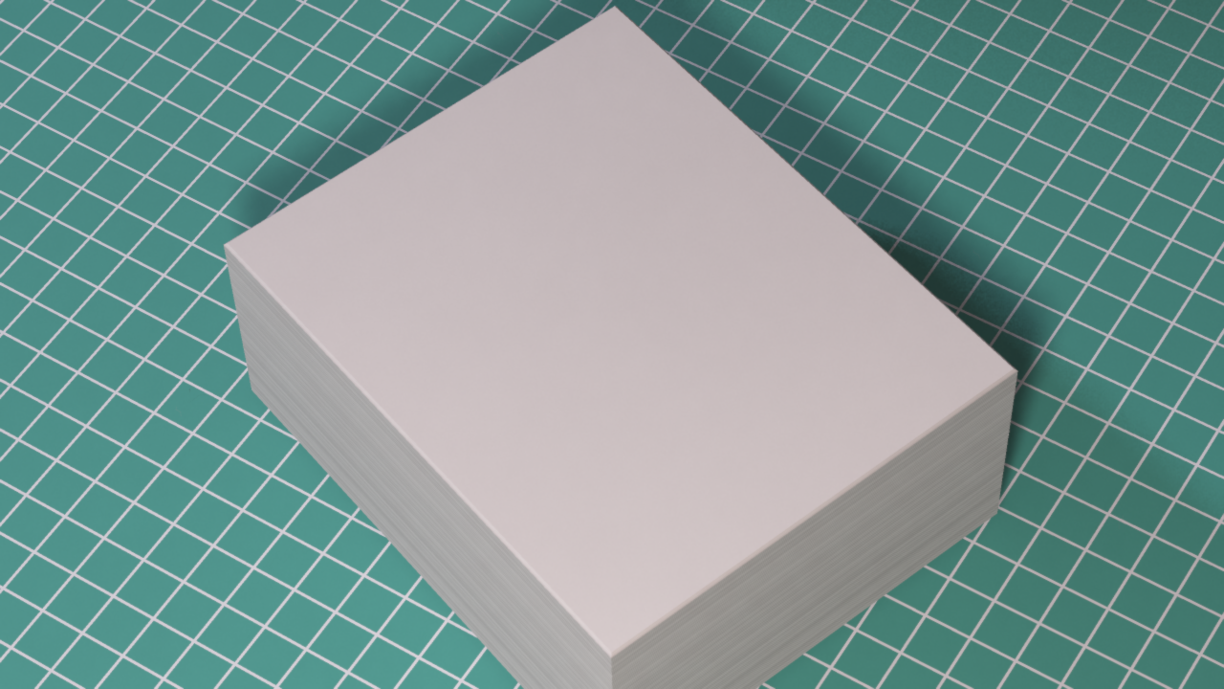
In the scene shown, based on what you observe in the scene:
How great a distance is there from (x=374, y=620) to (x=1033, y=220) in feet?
0.748

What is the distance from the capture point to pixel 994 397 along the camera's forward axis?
31.19 inches

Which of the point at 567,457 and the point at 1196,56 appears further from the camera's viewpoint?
the point at 1196,56

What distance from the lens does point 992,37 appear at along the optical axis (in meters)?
0.946

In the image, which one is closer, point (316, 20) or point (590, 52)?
point (590, 52)

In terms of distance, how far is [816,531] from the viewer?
773 millimetres

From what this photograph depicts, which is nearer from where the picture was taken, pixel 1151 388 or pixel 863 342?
pixel 863 342

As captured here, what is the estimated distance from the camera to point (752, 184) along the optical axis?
2.715 ft

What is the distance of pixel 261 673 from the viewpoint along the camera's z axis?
32.27 inches

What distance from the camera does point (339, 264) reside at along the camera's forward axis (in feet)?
2.671

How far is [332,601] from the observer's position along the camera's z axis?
83.2cm

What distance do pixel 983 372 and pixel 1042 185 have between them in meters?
0.137

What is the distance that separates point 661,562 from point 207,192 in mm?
227

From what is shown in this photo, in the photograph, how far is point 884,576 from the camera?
0.820 meters

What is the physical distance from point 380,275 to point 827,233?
4.62 inches

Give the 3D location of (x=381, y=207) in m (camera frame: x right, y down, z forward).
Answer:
(-0.061, -0.036, 0.825)

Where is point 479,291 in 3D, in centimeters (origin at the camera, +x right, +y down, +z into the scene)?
(-3.4, -1.4, 80.8)
